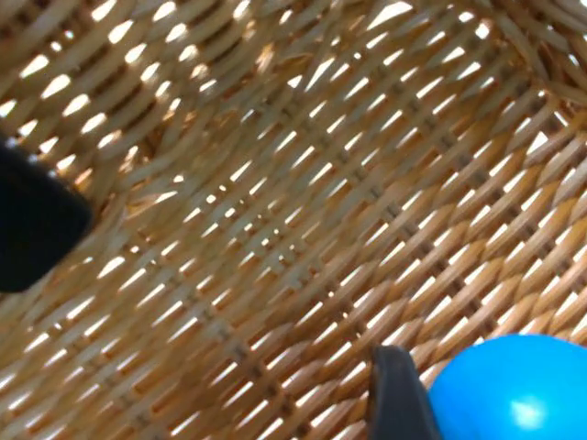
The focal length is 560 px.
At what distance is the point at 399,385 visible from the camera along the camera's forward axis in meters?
0.099

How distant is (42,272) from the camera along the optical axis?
0.118 m

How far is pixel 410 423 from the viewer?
0.087 metres

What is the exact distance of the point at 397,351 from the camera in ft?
0.376

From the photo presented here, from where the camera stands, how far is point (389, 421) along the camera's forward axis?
0.087 metres
